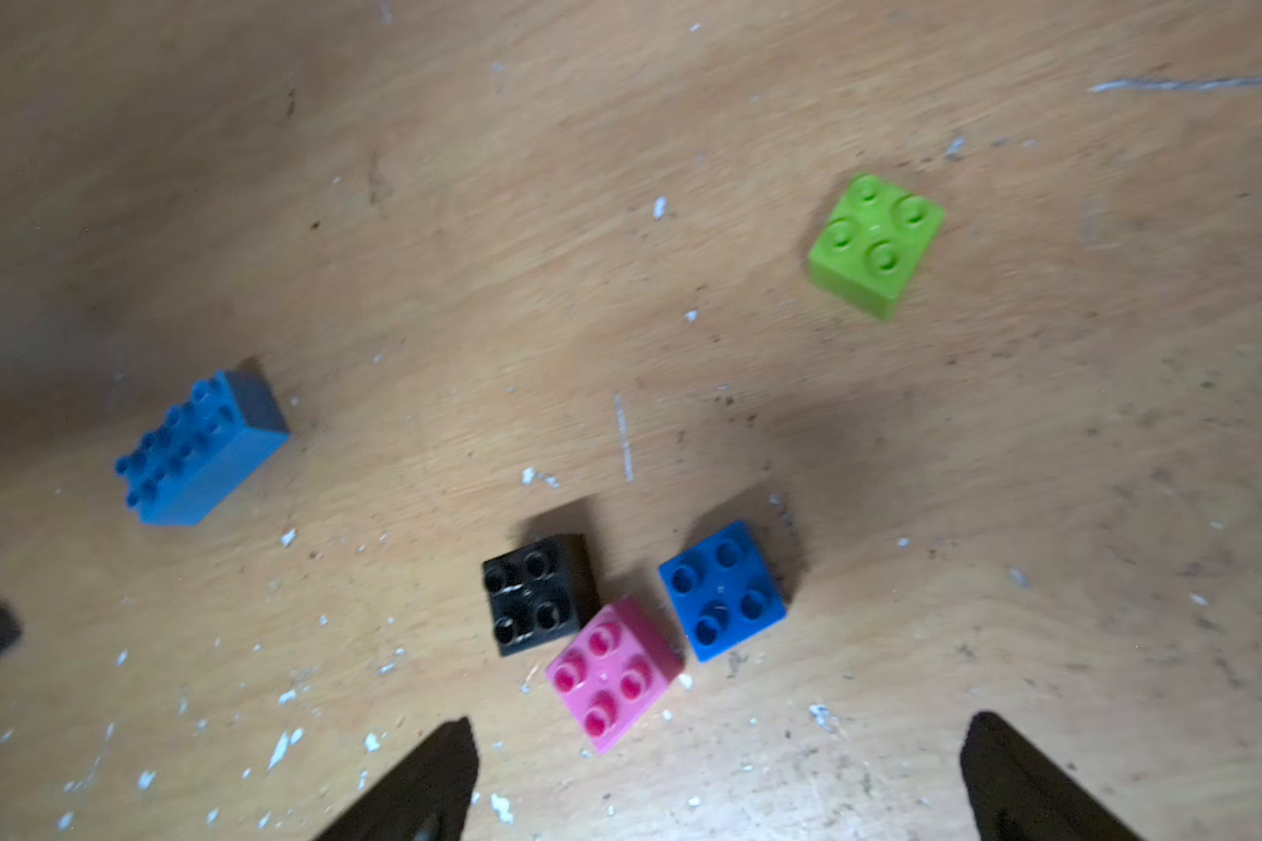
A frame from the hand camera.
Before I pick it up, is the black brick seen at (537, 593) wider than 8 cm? No
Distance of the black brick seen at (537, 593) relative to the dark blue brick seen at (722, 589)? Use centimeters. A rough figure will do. That's roughly 6 cm.
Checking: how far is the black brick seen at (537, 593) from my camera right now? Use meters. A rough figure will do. 0.17 m from the camera.
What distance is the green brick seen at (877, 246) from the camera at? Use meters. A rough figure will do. It's 0.16 m away.
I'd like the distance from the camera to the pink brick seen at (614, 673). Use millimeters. 164 mm.
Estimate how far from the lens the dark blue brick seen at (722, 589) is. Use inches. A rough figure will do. Depth: 6 in.
